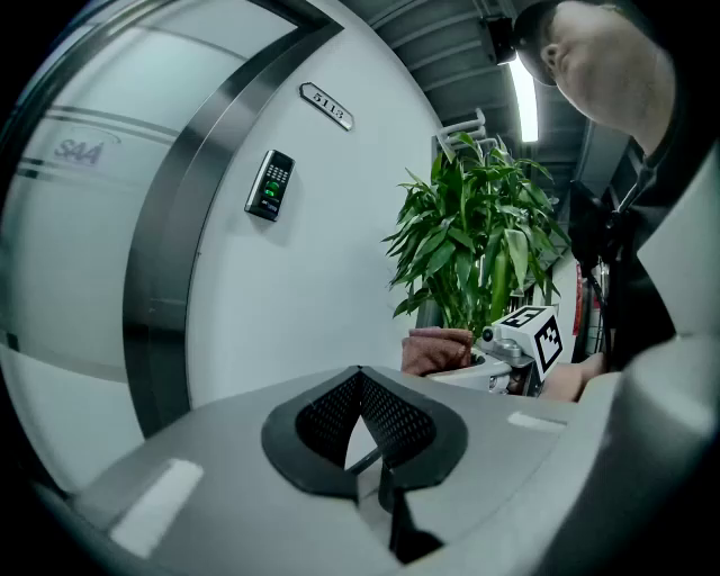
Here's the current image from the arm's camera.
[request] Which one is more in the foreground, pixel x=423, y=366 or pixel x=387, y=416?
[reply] Pixel x=387, y=416
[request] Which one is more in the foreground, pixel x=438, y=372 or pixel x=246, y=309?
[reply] Pixel x=438, y=372
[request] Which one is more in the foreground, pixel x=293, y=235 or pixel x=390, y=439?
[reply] Pixel x=390, y=439
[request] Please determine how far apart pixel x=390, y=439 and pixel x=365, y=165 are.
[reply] 0.812 metres
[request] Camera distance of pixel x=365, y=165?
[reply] 0.629 metres
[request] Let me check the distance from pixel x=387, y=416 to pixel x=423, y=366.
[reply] 0.100 metres
